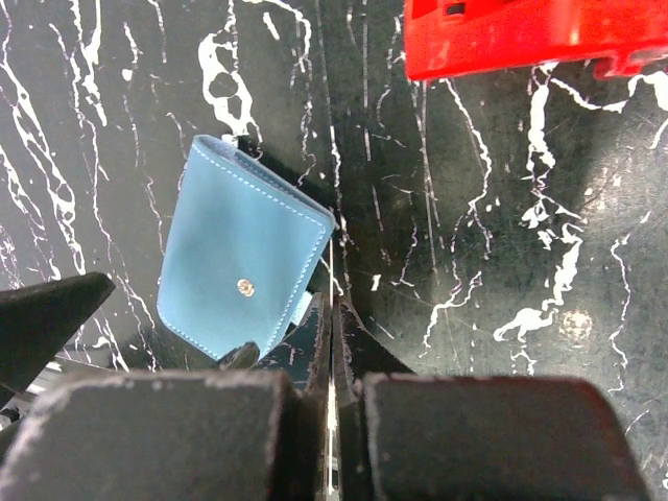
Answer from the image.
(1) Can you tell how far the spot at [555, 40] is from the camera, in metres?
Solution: About 0.065m
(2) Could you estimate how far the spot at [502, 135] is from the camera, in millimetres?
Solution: About 139mm
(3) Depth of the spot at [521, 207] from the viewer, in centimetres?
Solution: About 14.4cm
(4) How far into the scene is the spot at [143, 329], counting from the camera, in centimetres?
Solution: About 27.4cm
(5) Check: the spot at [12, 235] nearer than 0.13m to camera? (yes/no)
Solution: No
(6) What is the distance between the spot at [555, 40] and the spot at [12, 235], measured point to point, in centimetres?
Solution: About 38.0cm
